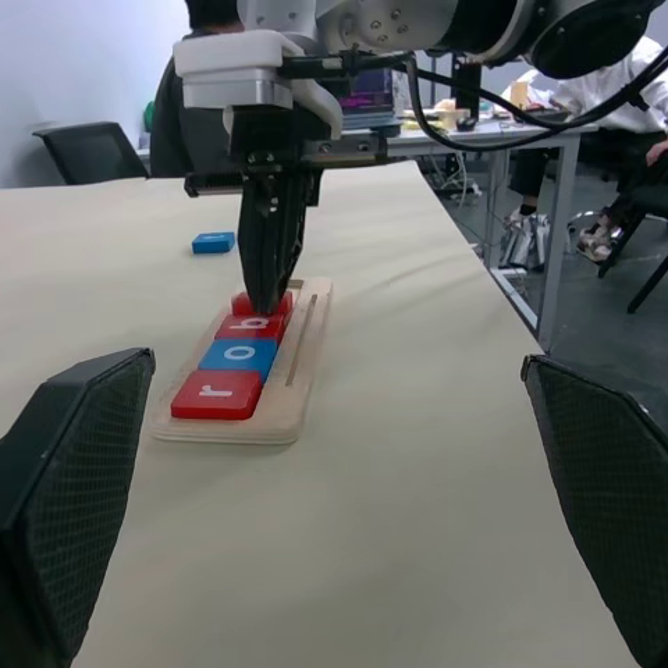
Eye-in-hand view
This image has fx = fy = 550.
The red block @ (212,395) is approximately 0.032 m in width.
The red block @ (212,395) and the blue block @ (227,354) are 0.029 m apart.
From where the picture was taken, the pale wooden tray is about 0.198 m away.
